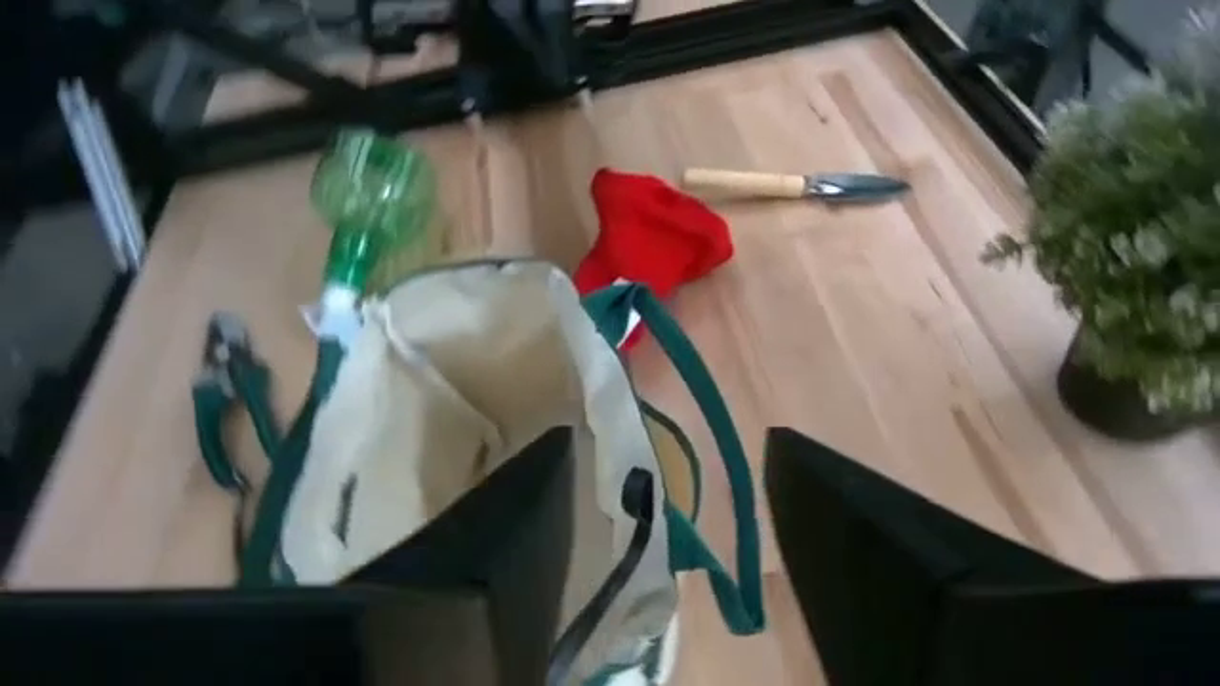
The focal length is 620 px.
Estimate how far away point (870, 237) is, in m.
0.457
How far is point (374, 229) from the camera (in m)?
0.474
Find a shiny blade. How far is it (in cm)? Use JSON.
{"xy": [828, 187], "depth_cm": 48.4}
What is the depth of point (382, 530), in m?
0.264
